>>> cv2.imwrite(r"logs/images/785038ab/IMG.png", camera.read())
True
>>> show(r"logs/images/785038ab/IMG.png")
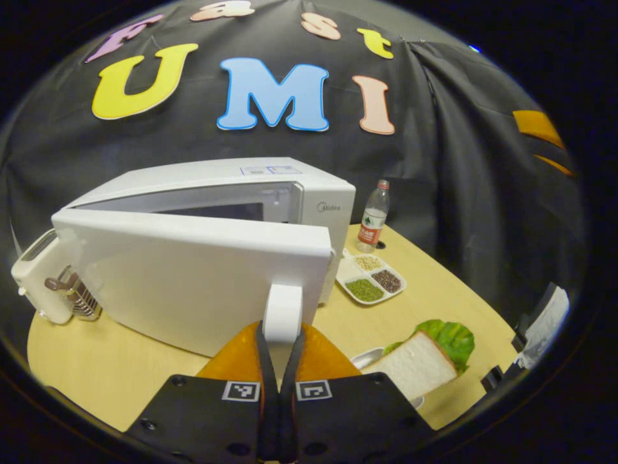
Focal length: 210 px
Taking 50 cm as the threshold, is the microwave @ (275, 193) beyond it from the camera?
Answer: nope
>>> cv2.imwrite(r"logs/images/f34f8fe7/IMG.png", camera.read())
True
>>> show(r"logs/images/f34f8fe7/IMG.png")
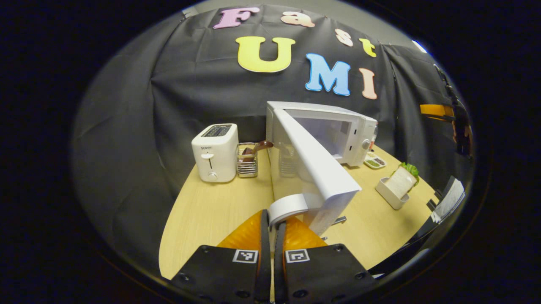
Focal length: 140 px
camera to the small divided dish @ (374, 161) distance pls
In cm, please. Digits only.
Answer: 61.1
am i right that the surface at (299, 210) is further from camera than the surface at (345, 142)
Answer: nope
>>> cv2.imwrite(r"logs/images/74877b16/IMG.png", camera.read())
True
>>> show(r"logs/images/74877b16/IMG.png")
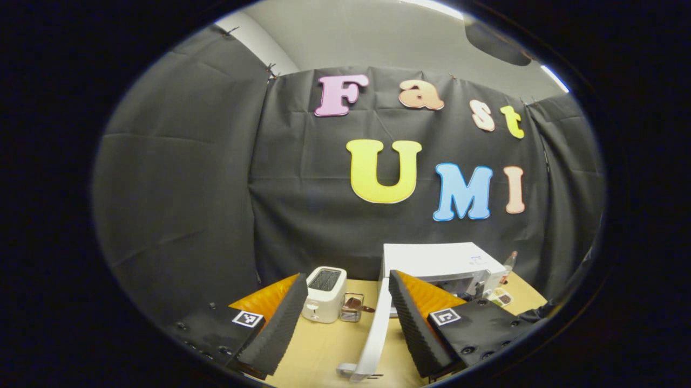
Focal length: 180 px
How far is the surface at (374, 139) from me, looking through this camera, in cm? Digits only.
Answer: 78.1
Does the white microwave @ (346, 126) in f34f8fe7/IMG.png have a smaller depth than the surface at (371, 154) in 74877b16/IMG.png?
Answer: yep
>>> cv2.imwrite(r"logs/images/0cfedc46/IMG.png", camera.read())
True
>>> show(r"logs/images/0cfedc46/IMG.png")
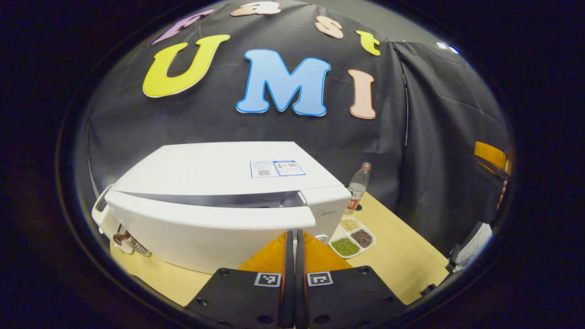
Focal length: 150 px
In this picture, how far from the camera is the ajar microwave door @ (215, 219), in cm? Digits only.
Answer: 12.4
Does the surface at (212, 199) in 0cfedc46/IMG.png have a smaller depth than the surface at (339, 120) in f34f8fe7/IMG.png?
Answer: yep
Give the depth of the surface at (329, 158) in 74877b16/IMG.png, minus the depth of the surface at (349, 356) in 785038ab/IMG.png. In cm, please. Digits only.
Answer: 50.3
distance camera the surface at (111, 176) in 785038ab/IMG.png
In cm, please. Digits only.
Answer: 34.7
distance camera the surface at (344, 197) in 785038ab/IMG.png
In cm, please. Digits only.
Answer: 27.4
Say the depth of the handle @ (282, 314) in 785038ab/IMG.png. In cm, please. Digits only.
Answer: 11.4
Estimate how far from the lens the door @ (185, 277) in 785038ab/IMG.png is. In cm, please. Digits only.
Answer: 13.3
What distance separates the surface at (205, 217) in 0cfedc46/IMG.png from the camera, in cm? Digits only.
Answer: 12.4
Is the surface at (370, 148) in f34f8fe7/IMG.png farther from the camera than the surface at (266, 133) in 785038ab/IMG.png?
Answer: yep
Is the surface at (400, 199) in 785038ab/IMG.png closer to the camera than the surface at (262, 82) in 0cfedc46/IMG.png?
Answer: nope
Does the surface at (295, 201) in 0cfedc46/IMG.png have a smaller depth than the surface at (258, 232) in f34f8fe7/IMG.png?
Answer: nope
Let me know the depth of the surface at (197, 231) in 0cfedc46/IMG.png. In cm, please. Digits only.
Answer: 11.6
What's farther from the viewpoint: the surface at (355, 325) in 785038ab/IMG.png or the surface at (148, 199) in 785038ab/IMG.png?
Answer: surface at (355, 325) in 785038ab/IMG.png
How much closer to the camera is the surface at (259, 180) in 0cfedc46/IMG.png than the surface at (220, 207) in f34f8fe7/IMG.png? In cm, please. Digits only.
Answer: 12.9
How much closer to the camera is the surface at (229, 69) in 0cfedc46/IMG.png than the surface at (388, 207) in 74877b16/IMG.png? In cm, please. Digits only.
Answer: 39.6
